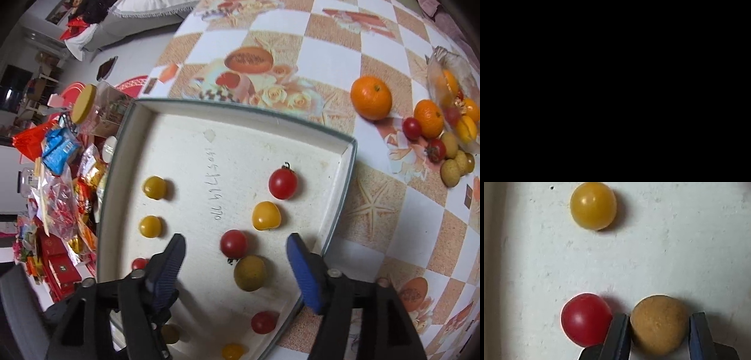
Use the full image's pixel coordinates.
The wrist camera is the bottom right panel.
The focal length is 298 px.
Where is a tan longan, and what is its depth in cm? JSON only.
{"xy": [660, 324], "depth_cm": 11.1}
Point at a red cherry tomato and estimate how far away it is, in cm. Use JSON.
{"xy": [584, 319], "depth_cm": 11.3}
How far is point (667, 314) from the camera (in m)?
0.11
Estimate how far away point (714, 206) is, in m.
0.14
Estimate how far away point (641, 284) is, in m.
0.14
